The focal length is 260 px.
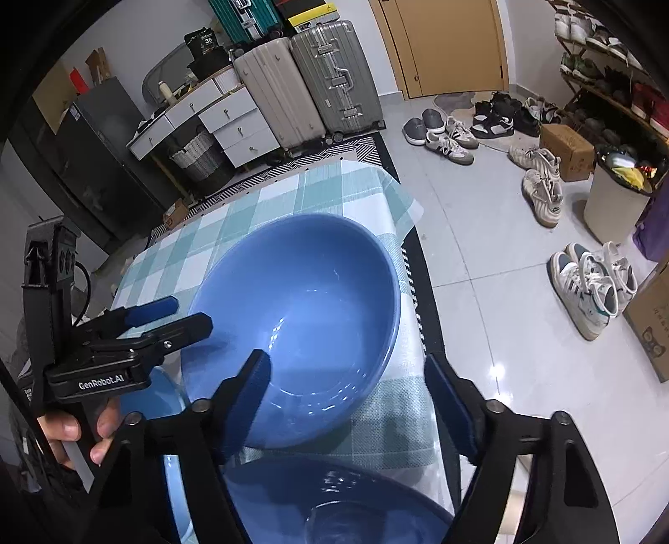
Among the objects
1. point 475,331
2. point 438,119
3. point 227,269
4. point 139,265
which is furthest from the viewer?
point 438,119

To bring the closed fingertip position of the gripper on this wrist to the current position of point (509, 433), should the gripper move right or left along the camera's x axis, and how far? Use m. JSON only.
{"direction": "right", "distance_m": 0.049}

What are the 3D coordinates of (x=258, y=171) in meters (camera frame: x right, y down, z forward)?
(-0.646, -0.851, 1.660)

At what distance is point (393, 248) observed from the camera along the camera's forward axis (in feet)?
0.950

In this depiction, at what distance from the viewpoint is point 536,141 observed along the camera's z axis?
3.201 feet

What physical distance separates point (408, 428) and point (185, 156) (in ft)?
6.800

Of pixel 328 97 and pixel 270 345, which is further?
pixel 328 97

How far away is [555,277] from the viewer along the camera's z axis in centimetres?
62.4

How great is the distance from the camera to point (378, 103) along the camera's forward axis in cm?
128.9

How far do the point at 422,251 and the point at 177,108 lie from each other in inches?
70.06

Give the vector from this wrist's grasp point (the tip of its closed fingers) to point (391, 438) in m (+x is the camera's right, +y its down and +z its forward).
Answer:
(0.037, 0.090, 0.057)

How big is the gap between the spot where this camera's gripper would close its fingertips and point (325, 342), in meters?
0.108

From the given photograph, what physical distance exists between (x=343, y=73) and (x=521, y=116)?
42.92 inches

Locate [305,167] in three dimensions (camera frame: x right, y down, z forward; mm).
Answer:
(-258, -744, 1445)

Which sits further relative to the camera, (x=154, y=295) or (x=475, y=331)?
(x=475, y=331)

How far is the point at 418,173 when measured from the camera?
1105 mm

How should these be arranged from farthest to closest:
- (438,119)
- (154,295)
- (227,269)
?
(438,119), (154,295), (227,269)

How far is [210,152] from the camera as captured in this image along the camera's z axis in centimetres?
155.8

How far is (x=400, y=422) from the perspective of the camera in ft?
0.630

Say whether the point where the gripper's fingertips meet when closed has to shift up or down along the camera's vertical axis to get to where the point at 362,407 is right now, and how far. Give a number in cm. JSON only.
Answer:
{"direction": "down", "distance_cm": 6.9}

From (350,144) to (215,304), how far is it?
153.6 cm

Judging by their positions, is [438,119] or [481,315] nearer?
[481,315]

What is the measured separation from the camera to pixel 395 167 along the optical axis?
3.867 feet

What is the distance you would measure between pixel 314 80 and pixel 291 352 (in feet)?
5.179

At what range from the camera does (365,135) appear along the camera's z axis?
1.458m

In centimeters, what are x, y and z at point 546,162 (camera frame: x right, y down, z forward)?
(85.8, -53.9, 74.3)

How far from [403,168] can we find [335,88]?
0.693m
